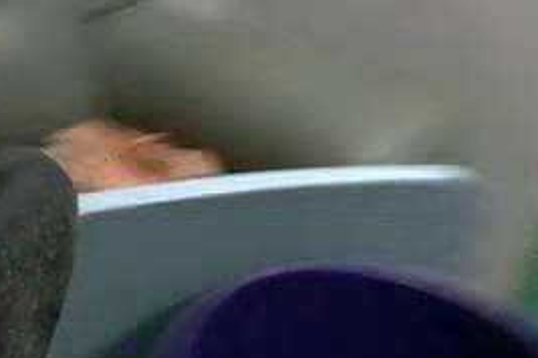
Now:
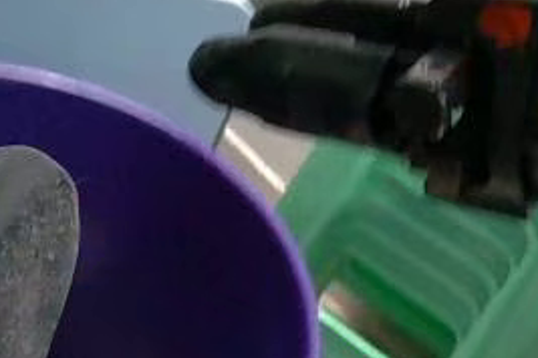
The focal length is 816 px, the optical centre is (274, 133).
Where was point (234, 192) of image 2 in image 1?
[507, 330]
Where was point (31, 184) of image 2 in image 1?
on the gripper
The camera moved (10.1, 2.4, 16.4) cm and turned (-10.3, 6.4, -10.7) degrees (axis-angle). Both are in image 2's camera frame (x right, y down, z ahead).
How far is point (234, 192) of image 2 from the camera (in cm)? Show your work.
Same point in image 1: (507, 330)
Lens distortion: small
Corrected for the turn = (507, 330) rotated by (10.3, -6.4, 10.7) degrees = (381, 207)
Disparity in x = 381 - 234 = 147 px
Pixels from centre = 381 - 274 = 107 px
Depth = (focal length · move right - pixels from centre · move ahead) / disparity = (816 · 10.1 - 107 · 16.4) / 147 = (8241.6 - 1754.8) / 147 = 6486.8 / 147 = 44.1 cm
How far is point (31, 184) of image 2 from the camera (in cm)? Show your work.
Same point in image 1: it moves with the camera, so can't triangulate
Depth by eye ≈ 8.8 cm
